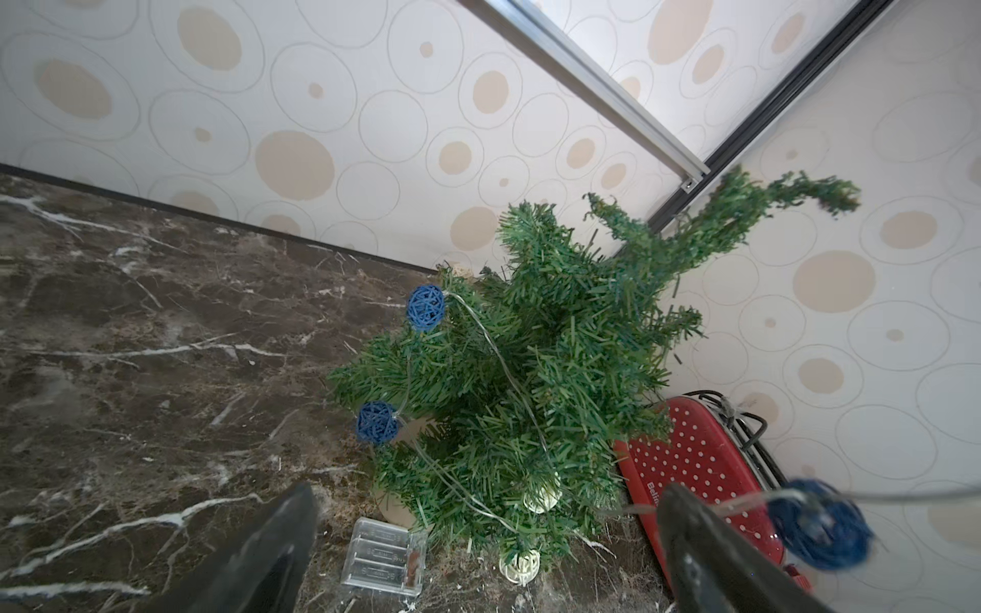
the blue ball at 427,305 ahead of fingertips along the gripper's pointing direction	5.2 in
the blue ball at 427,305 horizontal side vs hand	Left
